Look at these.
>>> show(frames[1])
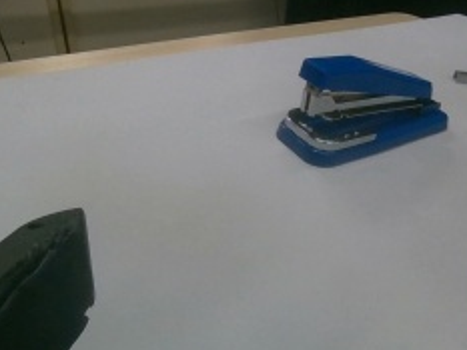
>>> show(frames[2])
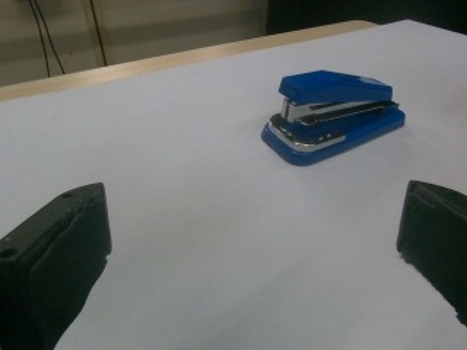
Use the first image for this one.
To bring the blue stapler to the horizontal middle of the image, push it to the left.
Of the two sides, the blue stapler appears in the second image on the right.
